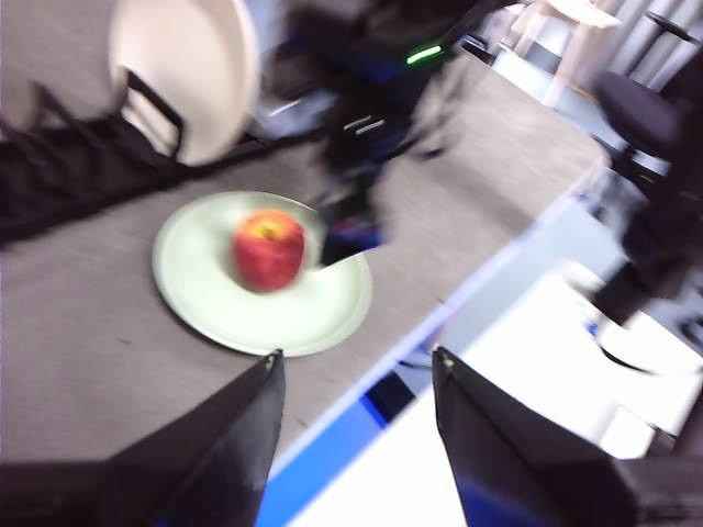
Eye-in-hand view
the apple seen at 269,240 to the green plate seen at 301,318 dist	0.083 metres
the apple width (real)	0.063 metres
the green plate depth estimate	0.475 metres
